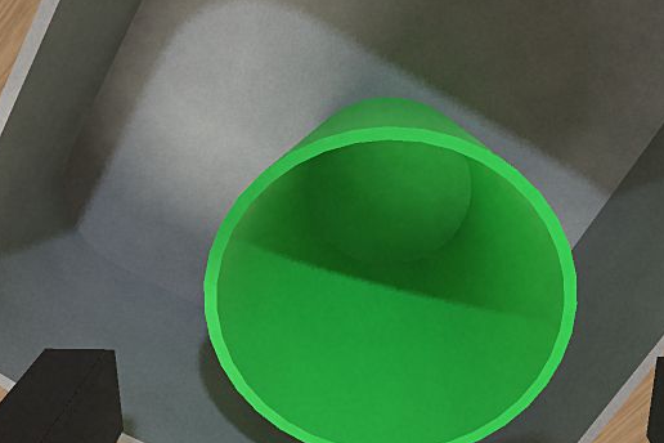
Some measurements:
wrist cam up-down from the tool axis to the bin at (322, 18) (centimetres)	6 up
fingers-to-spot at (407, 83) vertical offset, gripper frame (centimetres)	4 up
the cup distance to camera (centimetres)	26
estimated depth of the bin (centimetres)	25
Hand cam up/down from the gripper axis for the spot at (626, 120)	up
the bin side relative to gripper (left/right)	left
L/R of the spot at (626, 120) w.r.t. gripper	right
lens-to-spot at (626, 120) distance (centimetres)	26
